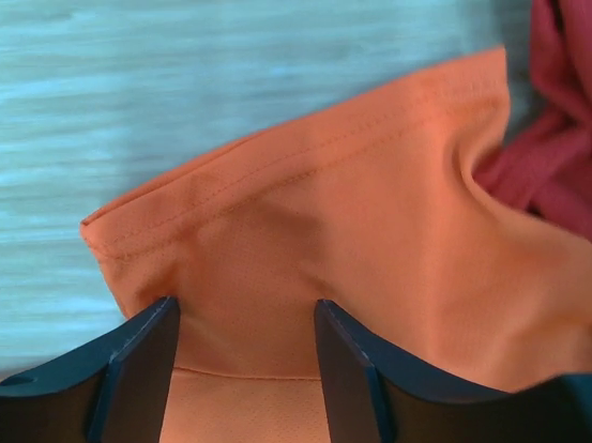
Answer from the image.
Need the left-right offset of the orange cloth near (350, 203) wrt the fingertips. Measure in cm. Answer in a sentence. The left-right offset of the orange cloth near (350, 203) with respect to the end effector is 3.6 centimetres right.
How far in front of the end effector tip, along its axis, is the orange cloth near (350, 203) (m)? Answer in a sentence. For the fingertips to be even with the orange cloth near (350, 203), the arm must advance 0.021 metres.
